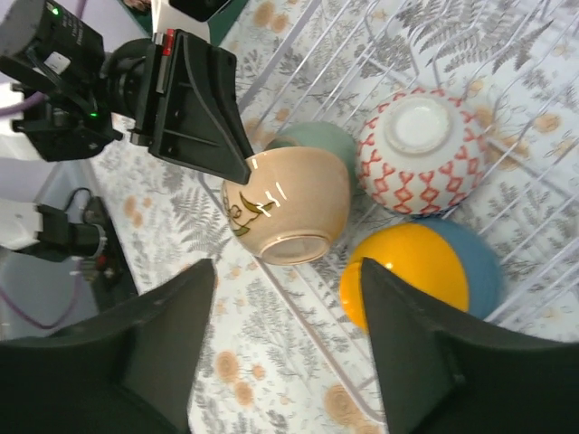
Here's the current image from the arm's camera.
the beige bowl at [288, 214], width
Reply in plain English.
About 10.3 cm.
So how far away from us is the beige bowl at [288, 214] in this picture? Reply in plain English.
26.3 cm, roughly.
